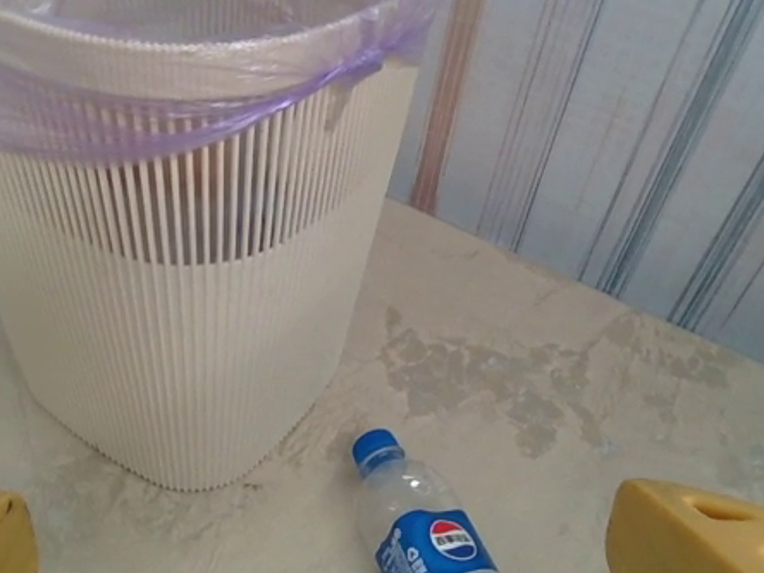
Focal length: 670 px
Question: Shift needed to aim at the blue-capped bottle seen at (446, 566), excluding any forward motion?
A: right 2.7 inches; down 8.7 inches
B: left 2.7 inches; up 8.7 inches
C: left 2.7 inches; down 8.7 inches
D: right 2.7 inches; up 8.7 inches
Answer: A

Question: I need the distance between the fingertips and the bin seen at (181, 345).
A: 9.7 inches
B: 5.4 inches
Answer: A

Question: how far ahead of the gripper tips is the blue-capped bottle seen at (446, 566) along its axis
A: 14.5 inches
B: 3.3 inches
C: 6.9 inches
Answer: C

